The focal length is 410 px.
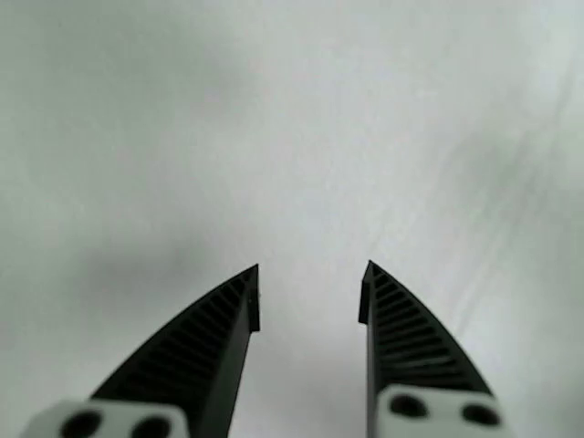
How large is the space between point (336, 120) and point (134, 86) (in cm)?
10.4

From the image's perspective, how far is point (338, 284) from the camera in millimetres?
220

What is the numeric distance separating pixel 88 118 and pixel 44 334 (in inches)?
5.26

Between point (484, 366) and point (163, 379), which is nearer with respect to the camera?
point (163, 379)

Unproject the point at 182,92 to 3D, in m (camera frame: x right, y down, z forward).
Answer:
(-0.055, -0.064, 0.208)

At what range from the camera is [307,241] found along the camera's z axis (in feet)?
0.710

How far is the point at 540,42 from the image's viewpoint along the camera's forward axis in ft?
0.606

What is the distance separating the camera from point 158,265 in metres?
0.231

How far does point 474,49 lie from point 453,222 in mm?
81

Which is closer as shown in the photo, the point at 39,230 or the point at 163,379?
the point at 163,379

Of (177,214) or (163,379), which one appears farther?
(177,214)

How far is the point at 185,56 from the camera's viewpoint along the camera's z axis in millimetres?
204

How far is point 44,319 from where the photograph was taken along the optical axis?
247mm

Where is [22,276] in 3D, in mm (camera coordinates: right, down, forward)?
(-158, 34, 243)

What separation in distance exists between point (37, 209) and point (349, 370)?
0.197 m

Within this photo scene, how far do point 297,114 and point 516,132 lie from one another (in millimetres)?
103

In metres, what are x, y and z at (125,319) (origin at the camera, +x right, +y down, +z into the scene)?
(-0.097, 0.059, 0.241)

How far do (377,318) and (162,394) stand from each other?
2.09 inches

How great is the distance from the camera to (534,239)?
20.4 cm

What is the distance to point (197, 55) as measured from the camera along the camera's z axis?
0.665 ft

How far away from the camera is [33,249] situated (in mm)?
238
